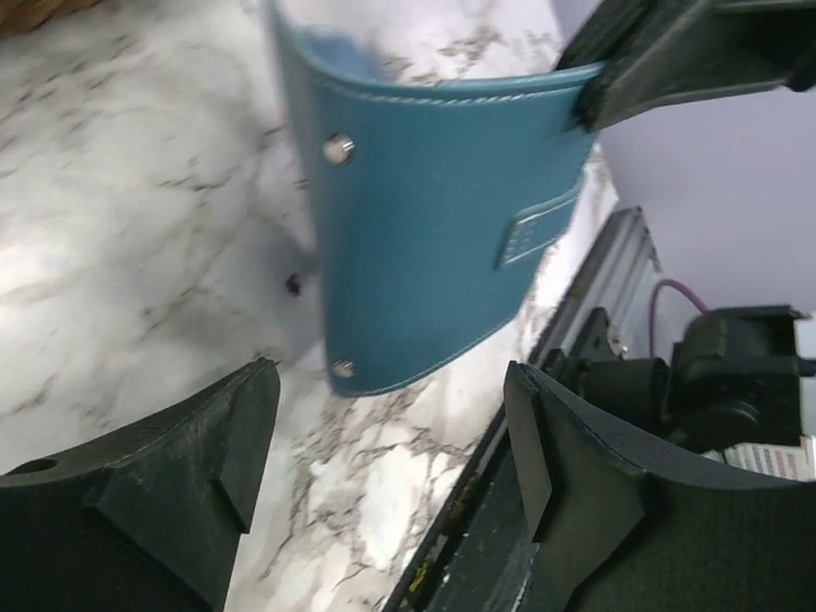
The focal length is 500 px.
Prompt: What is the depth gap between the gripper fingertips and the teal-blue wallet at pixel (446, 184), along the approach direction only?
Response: approximately 1.6 centimetres

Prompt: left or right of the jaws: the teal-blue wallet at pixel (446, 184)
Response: right

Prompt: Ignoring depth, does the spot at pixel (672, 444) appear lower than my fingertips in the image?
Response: yes

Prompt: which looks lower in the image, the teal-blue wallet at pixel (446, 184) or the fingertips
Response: the fingertips

